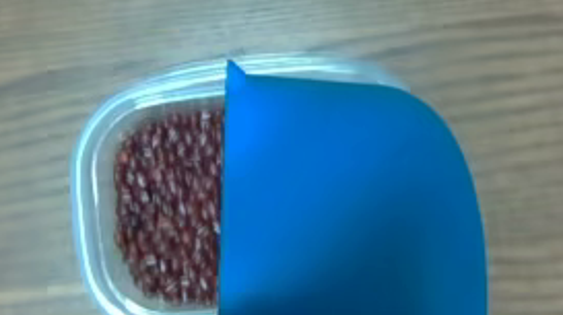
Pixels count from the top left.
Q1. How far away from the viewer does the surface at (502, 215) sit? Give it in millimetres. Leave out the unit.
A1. 364

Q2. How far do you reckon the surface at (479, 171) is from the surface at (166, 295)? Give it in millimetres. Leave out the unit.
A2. 179

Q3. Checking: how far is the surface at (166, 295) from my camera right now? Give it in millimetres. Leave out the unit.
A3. 300

